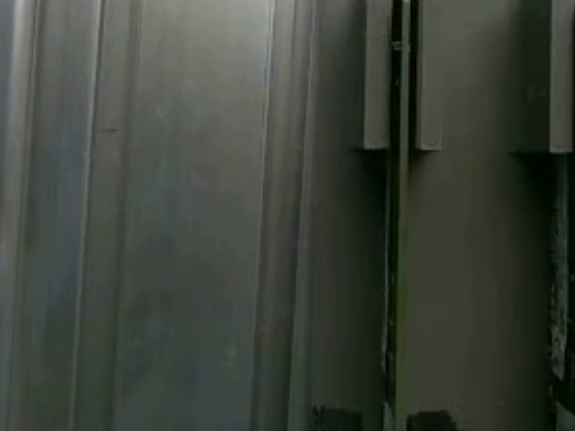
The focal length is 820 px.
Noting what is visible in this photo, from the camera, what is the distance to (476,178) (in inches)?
7.05

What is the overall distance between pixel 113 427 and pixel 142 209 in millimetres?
49

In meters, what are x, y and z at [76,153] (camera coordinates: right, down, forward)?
(-0.048, -0.015, 0.189)

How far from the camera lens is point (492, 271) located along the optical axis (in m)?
0.180

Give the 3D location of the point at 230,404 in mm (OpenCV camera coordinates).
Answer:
(-12, 42, 190)

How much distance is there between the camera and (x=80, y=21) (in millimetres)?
187

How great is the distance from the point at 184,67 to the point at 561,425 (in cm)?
11.3

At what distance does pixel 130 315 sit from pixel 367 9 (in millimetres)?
87

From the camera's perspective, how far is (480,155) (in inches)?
7.04

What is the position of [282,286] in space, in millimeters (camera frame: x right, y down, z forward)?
(-1, 16, 188)

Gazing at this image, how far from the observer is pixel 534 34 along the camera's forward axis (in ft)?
0.545

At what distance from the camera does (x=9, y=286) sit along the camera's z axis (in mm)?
191

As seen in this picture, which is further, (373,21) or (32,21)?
(32,21)

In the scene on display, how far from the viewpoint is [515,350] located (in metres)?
0.181

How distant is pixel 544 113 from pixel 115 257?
9.9 cm

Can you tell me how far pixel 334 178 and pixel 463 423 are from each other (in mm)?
61

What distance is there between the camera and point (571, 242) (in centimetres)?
16.4

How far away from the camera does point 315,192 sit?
0.185 m

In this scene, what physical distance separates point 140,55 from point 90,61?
12 millimetres

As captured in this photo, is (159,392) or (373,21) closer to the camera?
(373,21)
